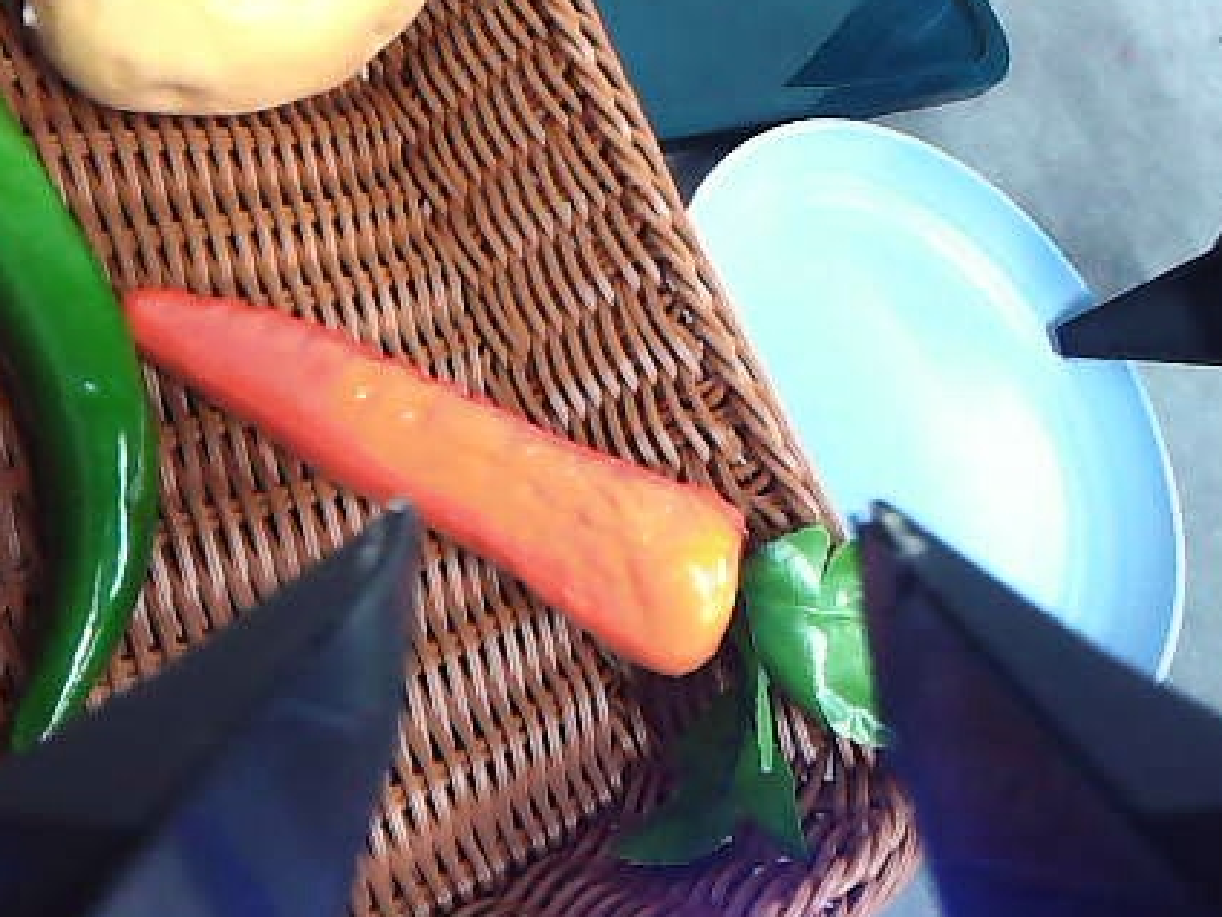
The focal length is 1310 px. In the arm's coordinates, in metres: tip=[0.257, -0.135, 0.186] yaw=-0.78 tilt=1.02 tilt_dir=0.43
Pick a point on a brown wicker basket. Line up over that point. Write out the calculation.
Brown wicker basket: pixel (566, 209)
Spot straight below the gripper: (193, 868)
Error right in the image ≈ 0.052 m
Error up in the image ≈ 0.146 m
Image right, in the arm's axes = (cos(yaw), sin(yaw)) = (cos(-0.78), sin(-0.78)) = (0.711, -0.703)
Image up, in the arm's axes = (-sin(yaw), cos(yaw)) = (0.703, 0.711)
Move = error right × image right + error up × image up = 0.052 × (0.711, -0.703) + 0.146 × (0.703, 0.711) = (0.140, 0.067) m
New position = tip + move = (0.257, -0.135) + (0.140, 0.067) = (0.397, -0.068) m
Length of the move = √(0.140² + 0.067²) = 0.155 m
Lined up to begin with (within 0.02 m)? 0.155 ≥ 0.02, so no
